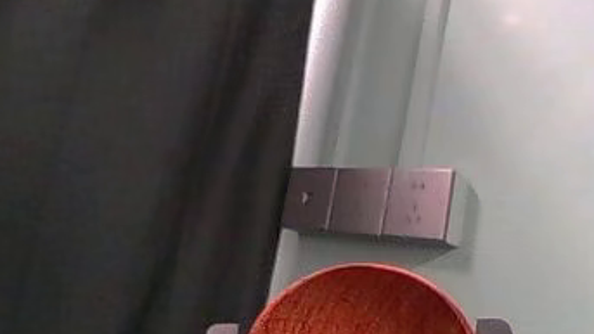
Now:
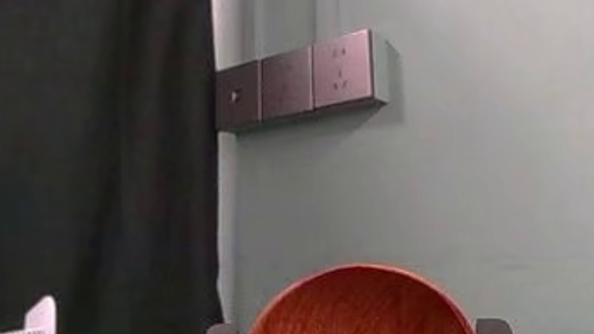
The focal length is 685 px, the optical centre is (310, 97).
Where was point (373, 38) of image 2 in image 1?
[455, 180]
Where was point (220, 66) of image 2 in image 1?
[297, 163]
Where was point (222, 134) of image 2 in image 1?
[286, 231]
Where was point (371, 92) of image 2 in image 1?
[443, 235]
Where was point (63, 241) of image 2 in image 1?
[111, 310]
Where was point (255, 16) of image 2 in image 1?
[341, 118]
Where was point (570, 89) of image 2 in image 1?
out of view
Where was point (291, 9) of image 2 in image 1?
[378, 122]
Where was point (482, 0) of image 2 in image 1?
[575, 170]
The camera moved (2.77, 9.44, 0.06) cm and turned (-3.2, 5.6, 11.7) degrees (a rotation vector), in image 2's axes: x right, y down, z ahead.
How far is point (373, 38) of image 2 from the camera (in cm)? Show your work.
Match in image 1: (455, 180)
Lens distortion: small
With the camera's turn undone = (455, 180) rotated by (3.2, -5.6, -11.7) degrees = (396, 117)
Shift in y = 117 - 38 = 79 px
Pixels from centre = 117 - 97 = 20 px
Depth = (focal length * move down - pixels from centre * move ahead) / shift = (685 * 9.44 - 20 * 0.06) / 79 = (6466.4 - 1.2) / 79 = 6465.2 / 79 = 81.8 cm
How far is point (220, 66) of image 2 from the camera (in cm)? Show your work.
Match in image 1: (297, 163)
Lens distortion: small
With the camera's turn undone = (297, 163) rotated by (3.2, -5.6, -11.7) degrees = (240, 133)
Shift in y = 133 - 66 = 67 px
Pixels from centre = 133 - 97 = 36 px
Depth = (focal length * move down - pixels from centre * move ahead) / shift = (685 * 9.44 - 36 * 0.06) / 67 = (6466.4 - 2.16) / 67 = 6464.24 / 67 = 96.5 cm
